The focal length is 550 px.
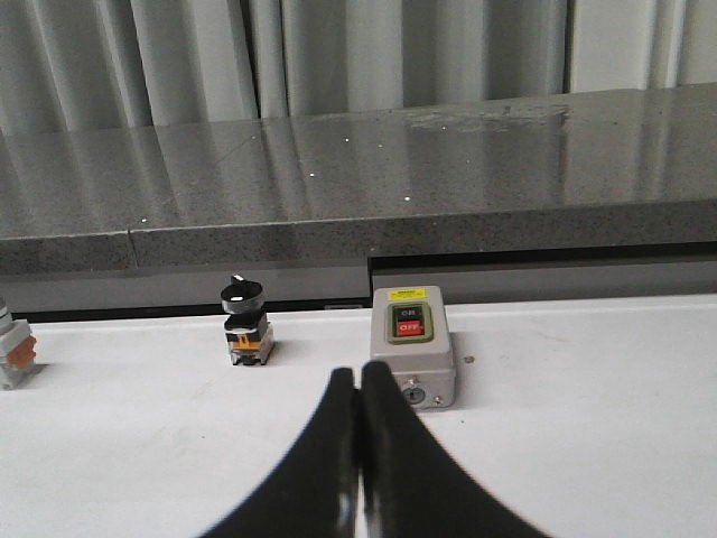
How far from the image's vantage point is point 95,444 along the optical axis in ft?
1.30

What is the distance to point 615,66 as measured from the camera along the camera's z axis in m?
1.02

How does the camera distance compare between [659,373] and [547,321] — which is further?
[547,321]

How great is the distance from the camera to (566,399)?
395 millimetres

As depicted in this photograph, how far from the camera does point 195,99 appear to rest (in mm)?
1114

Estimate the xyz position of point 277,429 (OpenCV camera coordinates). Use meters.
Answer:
(-0.055, 0.124, 0.394)

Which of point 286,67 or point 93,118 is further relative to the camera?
point 93,118

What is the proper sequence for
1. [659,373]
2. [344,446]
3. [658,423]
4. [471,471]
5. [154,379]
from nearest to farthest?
1. [344,446]
2. [471,471]
3. [658,423]
4. [659,373]
5. [154,379]

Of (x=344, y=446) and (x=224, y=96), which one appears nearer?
(x=344, y=446)

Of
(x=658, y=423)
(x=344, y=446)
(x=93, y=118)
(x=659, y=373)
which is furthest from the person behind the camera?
(x=93, y=118)

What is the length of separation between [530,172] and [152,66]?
786mm

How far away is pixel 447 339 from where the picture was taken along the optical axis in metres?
0.39

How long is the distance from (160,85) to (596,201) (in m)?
0.88

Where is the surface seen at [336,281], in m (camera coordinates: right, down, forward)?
(-0.018, 0.025, 0.541)

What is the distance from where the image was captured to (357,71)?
107.9cm

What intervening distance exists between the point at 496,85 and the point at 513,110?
0.14 metres

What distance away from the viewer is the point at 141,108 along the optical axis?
3.635 ft

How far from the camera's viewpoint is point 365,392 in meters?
0.10

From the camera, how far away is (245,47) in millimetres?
1036

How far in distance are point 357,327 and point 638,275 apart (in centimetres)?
26.3

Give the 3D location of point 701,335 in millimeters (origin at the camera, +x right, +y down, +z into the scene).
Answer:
(284, 65, 455)

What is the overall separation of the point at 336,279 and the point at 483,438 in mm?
223

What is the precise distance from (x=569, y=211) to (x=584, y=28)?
2.229 feet
